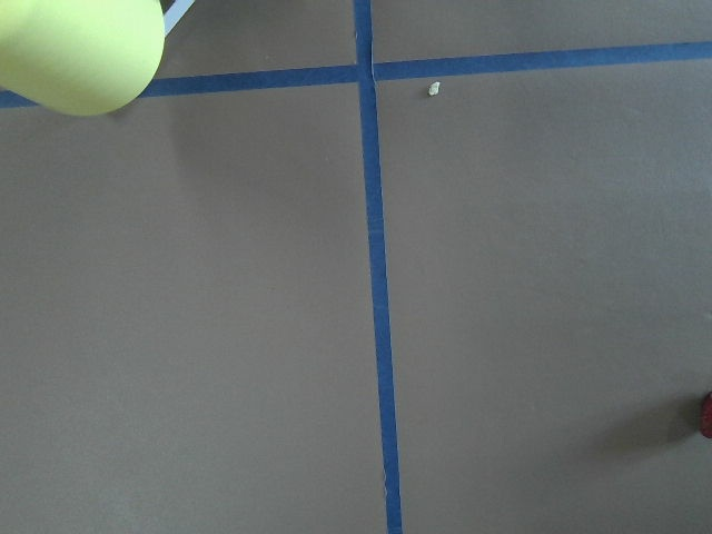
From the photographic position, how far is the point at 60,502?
0.339m

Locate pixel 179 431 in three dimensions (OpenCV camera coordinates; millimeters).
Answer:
(-113, 103, 332)

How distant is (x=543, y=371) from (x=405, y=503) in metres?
0.125

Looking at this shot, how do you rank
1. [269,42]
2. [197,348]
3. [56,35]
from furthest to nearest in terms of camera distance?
1. [197,348]
2. [269,42]
3. [56,35]

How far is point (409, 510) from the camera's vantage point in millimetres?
340

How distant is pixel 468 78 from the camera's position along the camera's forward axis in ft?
0.988

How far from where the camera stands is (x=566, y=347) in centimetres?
32.4

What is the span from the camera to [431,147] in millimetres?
307

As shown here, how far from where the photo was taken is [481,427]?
1.089ft

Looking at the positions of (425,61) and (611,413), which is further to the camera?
(611,413)

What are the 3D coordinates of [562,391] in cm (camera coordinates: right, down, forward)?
(13.1, 7.7, 32.8)

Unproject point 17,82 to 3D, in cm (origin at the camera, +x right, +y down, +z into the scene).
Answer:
(-12.0, -6.6, 18.2)

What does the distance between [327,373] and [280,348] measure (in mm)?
33

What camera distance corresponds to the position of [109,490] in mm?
338

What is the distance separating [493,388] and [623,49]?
0.216m

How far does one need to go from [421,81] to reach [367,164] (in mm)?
56

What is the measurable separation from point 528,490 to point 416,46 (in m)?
0.287

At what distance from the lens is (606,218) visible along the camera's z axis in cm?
31.3

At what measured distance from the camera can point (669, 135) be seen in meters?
0.306

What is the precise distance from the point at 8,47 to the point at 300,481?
0.927ft

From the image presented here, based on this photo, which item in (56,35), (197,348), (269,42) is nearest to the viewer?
(56,35)

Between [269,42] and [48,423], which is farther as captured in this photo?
[48,423]
